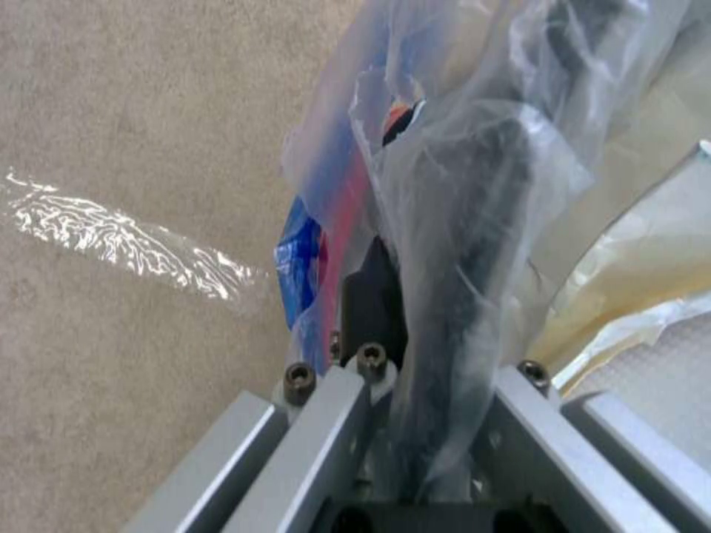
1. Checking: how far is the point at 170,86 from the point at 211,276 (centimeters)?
16.9cm
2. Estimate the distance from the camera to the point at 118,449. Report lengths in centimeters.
35.7cm
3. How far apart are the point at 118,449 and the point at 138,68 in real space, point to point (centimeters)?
30.5cm
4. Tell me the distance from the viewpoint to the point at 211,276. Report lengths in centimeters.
40.1cm
